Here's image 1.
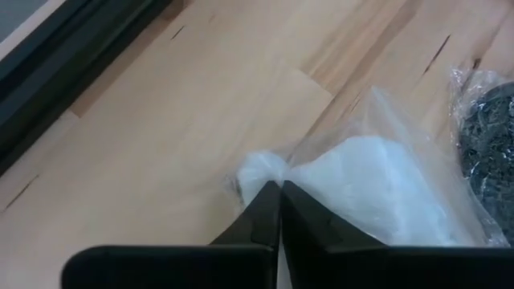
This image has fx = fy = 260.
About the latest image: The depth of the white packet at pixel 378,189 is 11.8 cm.
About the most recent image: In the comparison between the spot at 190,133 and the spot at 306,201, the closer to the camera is the spot at 306,201.
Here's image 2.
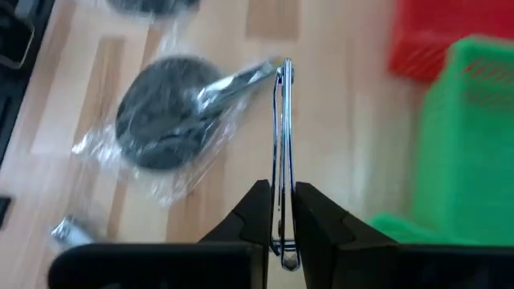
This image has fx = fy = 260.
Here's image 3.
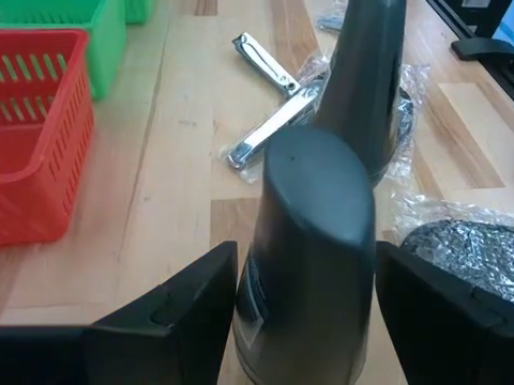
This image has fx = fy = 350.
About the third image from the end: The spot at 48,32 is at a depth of 10.3 cm.
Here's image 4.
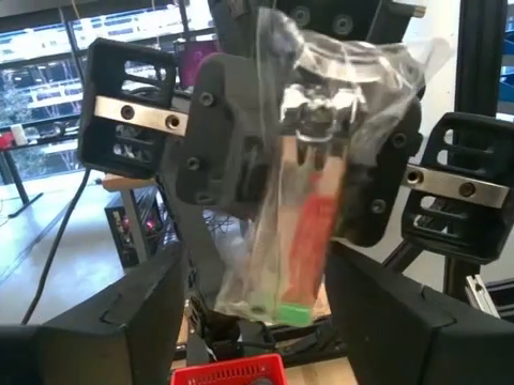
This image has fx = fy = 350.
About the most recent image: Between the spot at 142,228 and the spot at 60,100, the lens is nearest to the spot at 142,228.
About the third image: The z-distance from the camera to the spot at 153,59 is 28.5 cm.
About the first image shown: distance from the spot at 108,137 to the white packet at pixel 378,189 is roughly 12.3 cm
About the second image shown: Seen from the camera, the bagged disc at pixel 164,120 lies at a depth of 19.1 cm.
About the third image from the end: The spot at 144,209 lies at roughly 19.0 cm from the camera.
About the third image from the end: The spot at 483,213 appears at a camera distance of 17.6 cm.
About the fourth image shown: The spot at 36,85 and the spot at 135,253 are 271.8 cm apart.
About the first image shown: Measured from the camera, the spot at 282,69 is 12.7 cm away.
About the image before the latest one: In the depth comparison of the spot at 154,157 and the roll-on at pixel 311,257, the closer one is the roll-on at pixel 311,257.
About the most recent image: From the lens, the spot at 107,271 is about 246.2 cm away.
